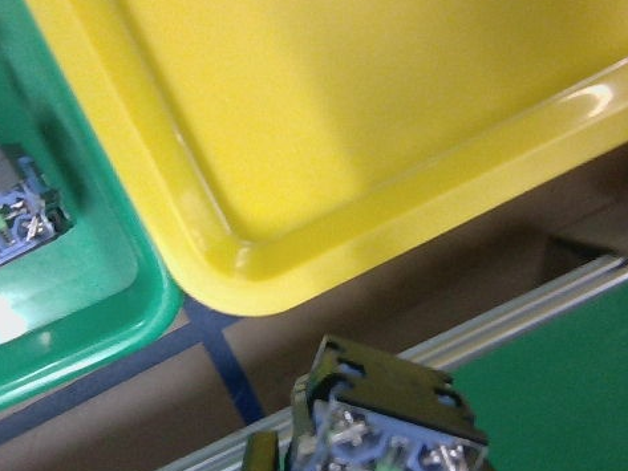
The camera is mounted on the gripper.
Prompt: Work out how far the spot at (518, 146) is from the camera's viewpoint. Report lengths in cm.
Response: Roughly 24.7 cm

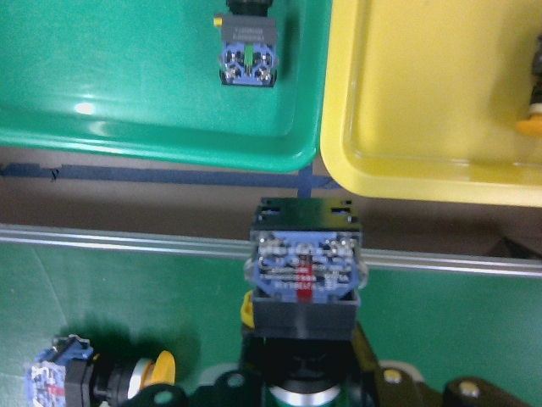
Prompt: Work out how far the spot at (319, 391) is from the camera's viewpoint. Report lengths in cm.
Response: Roughly 11.0 cm

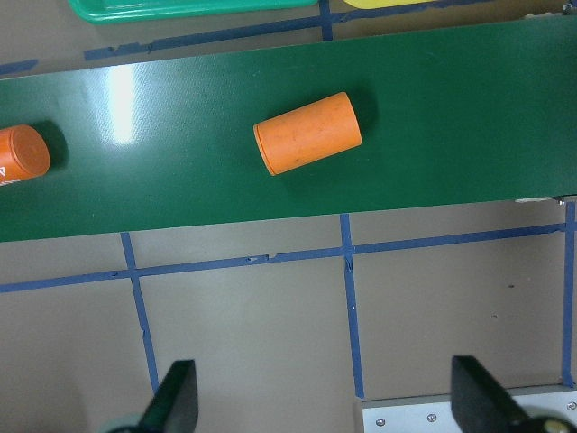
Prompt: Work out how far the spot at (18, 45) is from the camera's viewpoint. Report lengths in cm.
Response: Roughly 43.2 cm

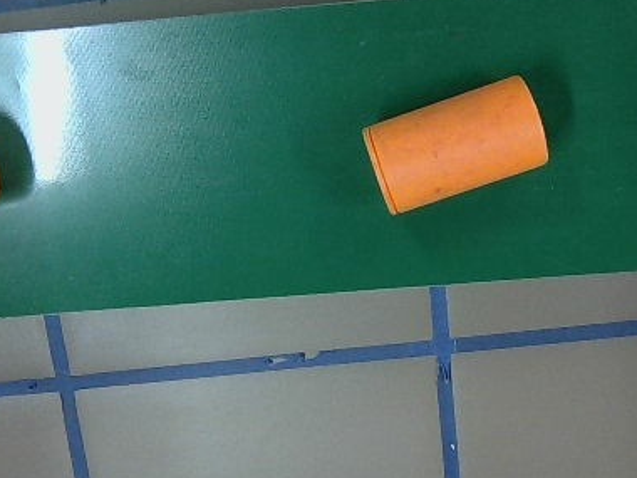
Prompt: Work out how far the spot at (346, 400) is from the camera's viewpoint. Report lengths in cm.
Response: Roughly 50.1 cm

